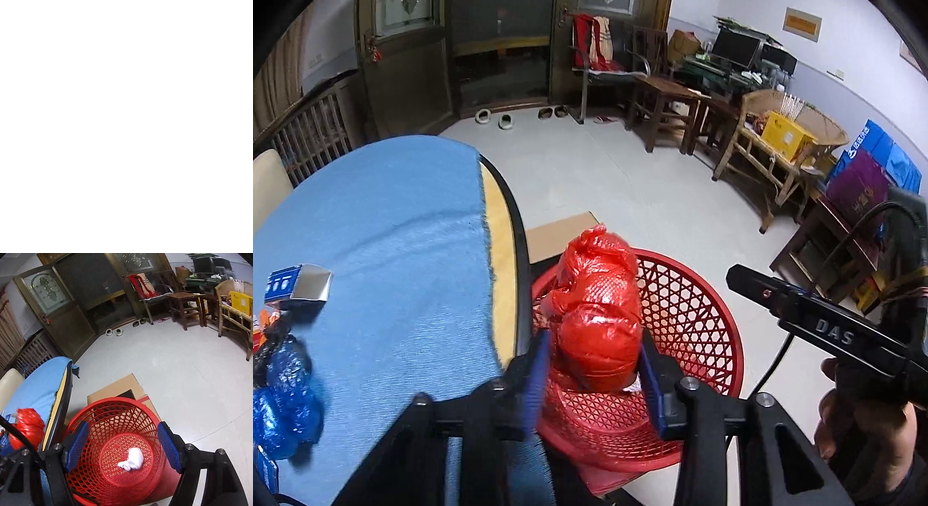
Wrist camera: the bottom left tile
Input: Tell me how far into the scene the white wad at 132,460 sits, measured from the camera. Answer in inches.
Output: 9.6 in
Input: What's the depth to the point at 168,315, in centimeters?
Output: 197.5 cm
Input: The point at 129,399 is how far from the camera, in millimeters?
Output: 253 mm
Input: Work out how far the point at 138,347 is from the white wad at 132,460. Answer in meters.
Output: 1.407 m
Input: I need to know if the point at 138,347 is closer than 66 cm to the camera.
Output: No
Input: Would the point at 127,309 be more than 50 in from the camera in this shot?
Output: Yes
